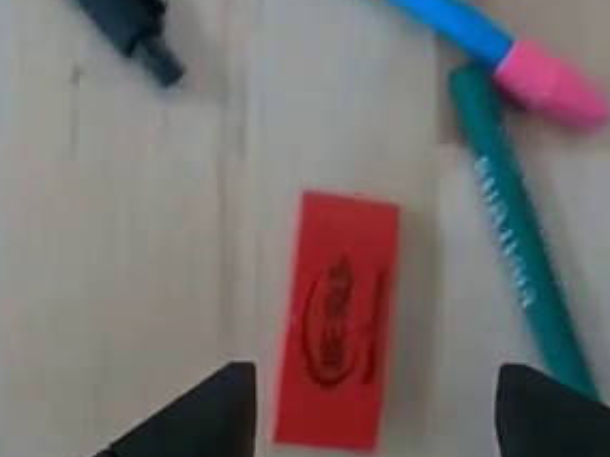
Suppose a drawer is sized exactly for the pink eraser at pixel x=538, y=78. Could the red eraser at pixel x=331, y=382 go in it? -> No.
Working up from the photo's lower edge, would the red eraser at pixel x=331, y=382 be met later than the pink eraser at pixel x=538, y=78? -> No.
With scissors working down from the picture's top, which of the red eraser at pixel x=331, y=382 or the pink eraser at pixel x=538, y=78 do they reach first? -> The pink eraser.
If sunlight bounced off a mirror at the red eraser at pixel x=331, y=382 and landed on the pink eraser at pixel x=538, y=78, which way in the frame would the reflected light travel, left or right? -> Right.
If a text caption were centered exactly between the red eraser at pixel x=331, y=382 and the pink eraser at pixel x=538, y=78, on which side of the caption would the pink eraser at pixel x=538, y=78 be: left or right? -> Right.
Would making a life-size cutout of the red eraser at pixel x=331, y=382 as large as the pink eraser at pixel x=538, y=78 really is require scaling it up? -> No.
